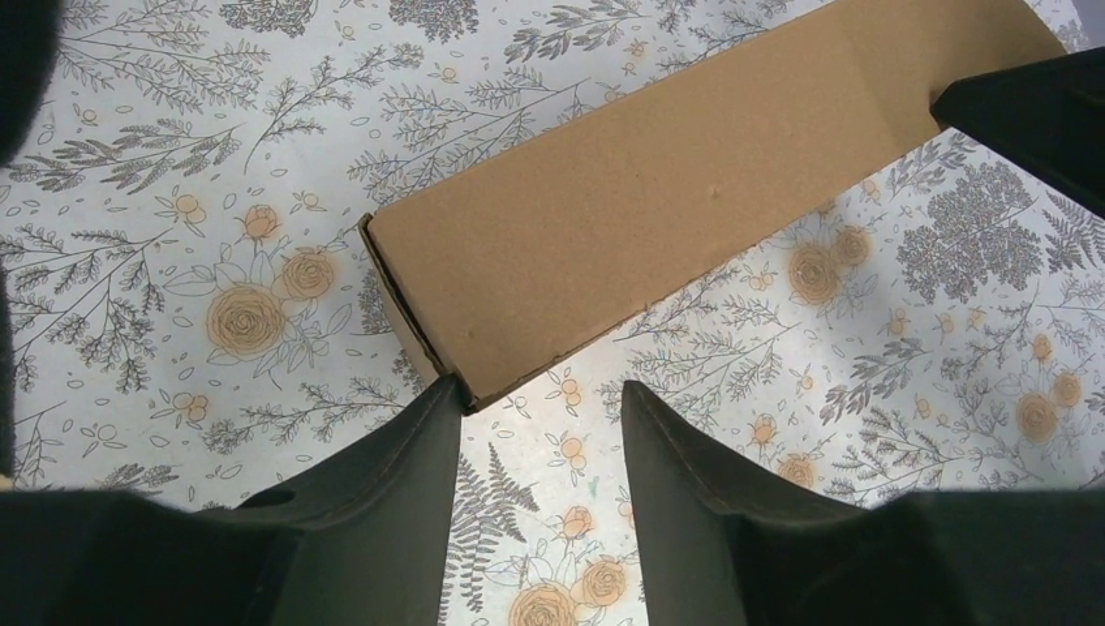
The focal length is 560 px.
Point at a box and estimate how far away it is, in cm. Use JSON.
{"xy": [542, 244], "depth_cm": 15.6}
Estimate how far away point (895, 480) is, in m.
0.393
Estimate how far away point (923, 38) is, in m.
0.204
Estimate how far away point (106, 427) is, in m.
0.283
